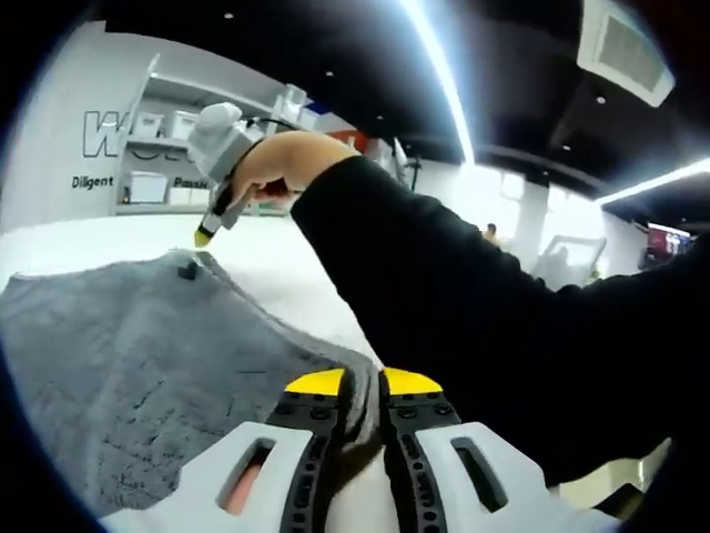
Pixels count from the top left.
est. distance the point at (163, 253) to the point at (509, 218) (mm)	5652
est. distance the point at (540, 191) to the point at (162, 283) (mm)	5936
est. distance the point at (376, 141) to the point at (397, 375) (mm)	5342
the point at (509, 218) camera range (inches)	175.0
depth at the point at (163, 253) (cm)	30.4
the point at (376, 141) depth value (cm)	465.9
